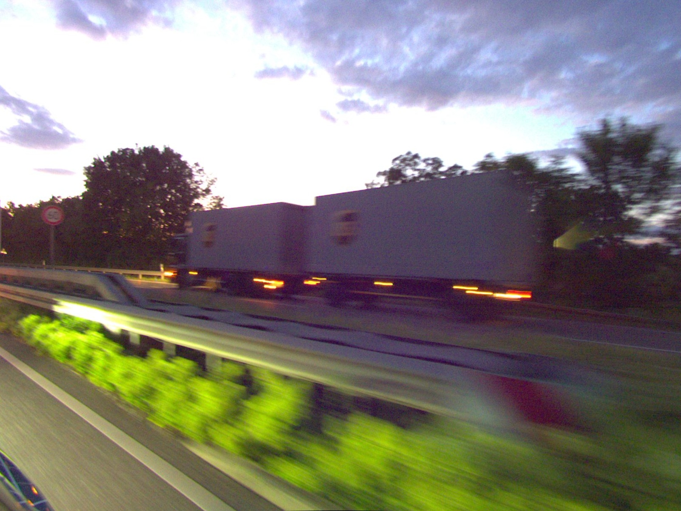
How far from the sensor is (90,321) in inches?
272

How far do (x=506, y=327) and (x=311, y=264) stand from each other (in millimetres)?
8655

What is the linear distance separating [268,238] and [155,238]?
873 inches

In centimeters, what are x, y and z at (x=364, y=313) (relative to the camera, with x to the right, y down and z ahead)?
(74, 175, 1320)

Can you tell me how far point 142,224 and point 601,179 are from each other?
32951mm

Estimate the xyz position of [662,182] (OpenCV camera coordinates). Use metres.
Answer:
(10.33, -2.26, 13.59)

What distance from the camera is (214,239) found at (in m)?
20.1

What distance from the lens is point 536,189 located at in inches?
429

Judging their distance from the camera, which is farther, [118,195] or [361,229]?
[118,195]

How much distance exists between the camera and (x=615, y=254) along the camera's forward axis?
15.5 metres

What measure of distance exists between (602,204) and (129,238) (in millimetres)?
39184

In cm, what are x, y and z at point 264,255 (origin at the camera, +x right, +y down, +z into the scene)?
(-314, -2, 1752)

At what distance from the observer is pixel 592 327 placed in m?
11.2

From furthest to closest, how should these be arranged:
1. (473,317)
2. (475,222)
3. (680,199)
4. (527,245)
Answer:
(680,199) → (473,317) → (475,222) → (527,245)

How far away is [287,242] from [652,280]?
1288cm

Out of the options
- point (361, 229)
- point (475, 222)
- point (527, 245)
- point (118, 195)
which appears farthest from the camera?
point (118, 195)

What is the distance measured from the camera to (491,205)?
10.9 m

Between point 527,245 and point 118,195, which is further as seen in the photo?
point 118,195

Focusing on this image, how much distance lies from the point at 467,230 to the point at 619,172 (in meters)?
7.01

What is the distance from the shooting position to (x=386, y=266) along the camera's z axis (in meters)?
13.2

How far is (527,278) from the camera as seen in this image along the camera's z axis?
10.4m

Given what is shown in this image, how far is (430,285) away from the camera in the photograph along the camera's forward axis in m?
12.7

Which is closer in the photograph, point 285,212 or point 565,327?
point 565,327
